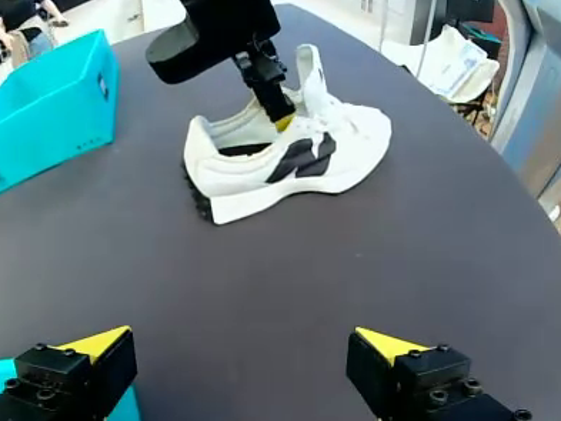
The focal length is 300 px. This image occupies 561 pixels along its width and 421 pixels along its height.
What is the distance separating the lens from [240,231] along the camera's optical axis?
0.35m

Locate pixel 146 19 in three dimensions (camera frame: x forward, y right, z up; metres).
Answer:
(3.488, -1.880, 2.867)

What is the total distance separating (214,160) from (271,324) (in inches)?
6.95

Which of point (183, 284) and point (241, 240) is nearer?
point (183, 284)

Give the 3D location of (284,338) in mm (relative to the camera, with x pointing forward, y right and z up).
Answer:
(279, 6, -126)

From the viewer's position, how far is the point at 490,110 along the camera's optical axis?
164.4cm

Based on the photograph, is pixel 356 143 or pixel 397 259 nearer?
pixel 397 259

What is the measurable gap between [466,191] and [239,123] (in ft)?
1.11

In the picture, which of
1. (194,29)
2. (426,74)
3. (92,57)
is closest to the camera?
(194,29)

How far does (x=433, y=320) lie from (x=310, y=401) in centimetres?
15.6

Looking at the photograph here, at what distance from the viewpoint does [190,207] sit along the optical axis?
0.38 m

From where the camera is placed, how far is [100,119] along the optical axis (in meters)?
0.43

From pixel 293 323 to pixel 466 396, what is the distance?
247mm

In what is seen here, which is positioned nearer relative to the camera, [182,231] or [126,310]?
[126,310]

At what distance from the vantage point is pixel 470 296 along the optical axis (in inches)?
11.73

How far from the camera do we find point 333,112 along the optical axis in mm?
341

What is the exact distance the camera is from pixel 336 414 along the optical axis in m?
0.23

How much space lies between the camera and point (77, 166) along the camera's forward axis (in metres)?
0.44

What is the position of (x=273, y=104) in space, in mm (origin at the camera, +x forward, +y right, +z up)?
(295, -6, 108)

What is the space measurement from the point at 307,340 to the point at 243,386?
77 millimetres

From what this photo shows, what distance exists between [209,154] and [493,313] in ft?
1.24

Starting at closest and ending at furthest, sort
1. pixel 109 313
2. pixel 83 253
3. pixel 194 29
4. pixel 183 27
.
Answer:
pixel 194 29
pixel 183 27
pixel 109 313
pixel 83 253

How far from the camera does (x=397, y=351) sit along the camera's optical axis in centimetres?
8.1
